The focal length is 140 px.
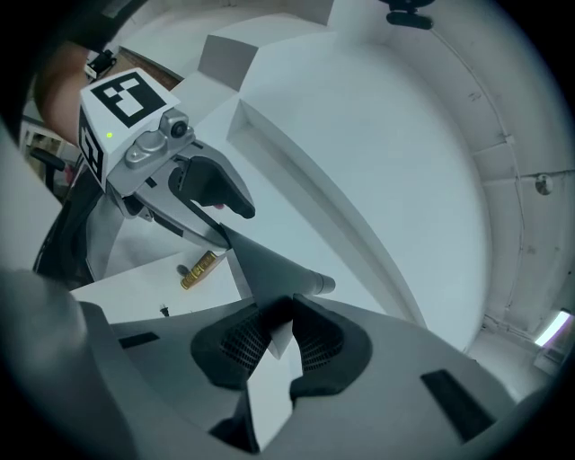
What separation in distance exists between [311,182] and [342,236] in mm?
304

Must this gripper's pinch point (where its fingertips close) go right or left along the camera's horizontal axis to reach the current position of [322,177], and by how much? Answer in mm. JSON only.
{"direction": "right", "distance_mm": 148}

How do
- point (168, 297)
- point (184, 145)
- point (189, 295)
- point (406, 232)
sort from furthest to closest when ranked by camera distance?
1. point (406, 232)
2. point (189, 295)
3. point (168, 297)
4. point (184, 145)

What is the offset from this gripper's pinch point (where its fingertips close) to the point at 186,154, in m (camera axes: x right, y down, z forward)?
(-0.093, -0.126, 0.002)

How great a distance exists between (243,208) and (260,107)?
547 millimetres

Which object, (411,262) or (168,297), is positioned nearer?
(168,297)

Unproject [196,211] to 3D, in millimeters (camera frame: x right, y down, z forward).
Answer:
(-78, -14, 105)

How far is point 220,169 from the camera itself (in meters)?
0.136

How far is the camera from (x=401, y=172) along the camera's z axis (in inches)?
19.08

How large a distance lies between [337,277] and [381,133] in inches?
28.63

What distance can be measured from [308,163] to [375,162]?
28.7 cm

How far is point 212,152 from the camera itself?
0.434 ft

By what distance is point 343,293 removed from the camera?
65.5 cm

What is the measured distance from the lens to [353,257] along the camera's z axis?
2.132 ft

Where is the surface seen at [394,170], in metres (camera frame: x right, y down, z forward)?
(0.480, -0.256, 0.482)

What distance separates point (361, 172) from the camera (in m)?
0.471

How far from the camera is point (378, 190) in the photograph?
479mm

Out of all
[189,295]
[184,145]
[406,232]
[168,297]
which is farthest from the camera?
[406,232]

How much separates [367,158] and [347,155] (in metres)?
0.092

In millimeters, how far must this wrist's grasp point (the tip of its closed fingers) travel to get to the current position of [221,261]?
583

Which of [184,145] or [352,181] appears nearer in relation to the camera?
[184,145]

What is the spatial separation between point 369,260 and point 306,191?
49.8 centimetres

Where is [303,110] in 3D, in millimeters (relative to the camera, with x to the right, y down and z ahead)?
(68, -476, 445)

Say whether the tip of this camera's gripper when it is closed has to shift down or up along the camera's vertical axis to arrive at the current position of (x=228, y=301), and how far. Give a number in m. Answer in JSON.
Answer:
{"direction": "down", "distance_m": 0.290}

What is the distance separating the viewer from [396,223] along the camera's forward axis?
0.491 m

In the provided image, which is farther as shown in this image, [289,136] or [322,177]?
[322,177]

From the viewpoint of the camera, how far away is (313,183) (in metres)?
0.619
